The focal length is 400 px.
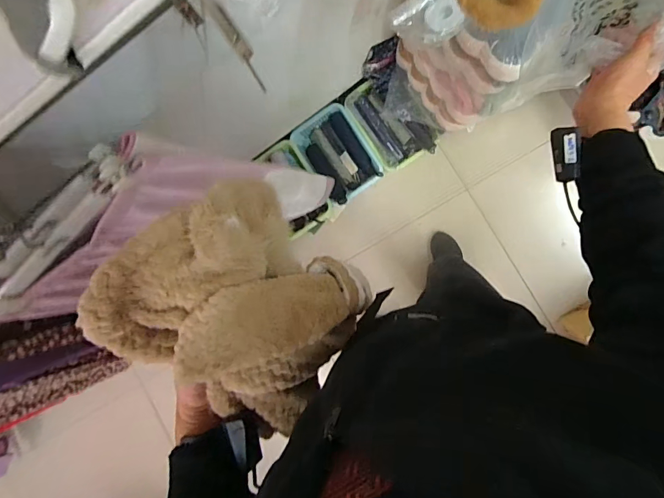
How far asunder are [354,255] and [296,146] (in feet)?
1.591

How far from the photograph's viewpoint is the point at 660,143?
144.4 cm

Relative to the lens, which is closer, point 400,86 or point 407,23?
point 407,23

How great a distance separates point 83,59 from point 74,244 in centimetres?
29.4

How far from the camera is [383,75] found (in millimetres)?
1390

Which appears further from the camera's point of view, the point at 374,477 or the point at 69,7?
the point at 69,7

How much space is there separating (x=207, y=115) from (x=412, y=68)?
26.87 inches

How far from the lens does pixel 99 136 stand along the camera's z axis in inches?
34.20

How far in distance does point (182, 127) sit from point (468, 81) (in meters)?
0.799

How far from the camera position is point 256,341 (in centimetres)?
45.9

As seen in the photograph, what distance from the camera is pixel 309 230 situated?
1.567 meters

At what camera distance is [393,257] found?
62.67 inches

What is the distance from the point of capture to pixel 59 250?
617 mm

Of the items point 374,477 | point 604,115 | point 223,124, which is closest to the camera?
point 374,477

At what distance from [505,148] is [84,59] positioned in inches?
52.51

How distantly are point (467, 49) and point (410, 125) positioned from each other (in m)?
0.461

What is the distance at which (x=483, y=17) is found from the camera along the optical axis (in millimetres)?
561

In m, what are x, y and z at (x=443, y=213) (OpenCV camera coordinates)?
(0.444, -0.145, 1.535)

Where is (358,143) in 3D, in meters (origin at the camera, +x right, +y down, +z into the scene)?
(0.110, -0.409, 1.509)

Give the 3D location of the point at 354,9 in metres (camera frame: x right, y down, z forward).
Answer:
(0.067, -0.702, 1.107)

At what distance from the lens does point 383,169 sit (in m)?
1.501

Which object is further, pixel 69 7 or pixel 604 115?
pixel 604 115

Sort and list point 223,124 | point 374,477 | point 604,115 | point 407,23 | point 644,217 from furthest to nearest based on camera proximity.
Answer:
point 223,124, point 407,23, point 604,115, point 644,217, point 374,477
